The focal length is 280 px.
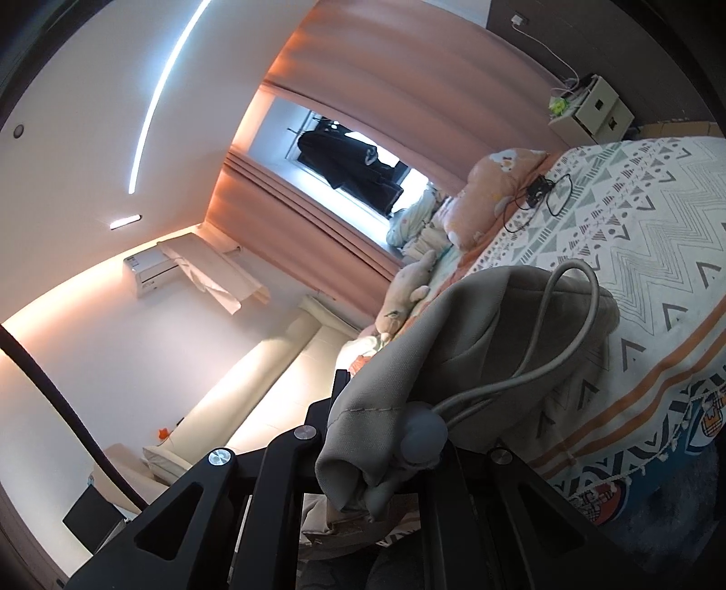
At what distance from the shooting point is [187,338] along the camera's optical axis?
1.63 metres

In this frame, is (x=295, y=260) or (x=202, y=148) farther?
(x=295, y=260)

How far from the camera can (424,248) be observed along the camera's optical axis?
2.06 meters

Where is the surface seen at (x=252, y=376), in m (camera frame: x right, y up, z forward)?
(-0.639, -0.385, 1.558)

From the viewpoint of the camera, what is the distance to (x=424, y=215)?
2.08m

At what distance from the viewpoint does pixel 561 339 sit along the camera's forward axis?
11.1 cm

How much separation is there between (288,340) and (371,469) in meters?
1.95

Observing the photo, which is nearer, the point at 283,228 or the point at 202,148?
the point at 202,148

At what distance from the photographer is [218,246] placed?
7.214 feet

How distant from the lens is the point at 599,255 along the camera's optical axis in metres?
0.42

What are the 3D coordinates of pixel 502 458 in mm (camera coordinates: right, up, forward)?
(44, -46, 73)

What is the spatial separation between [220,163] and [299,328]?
1495mm

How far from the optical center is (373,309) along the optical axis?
7.529 feet

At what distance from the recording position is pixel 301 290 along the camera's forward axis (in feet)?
8.03

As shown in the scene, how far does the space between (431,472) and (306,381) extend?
1.72 metres

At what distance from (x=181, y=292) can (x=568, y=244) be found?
7.386 feet

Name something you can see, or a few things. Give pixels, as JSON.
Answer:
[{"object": "bedspread", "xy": [658, 236]}, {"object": "grey-beige garment", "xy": [476, 327]}]

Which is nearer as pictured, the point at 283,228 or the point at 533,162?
the point at 533,162
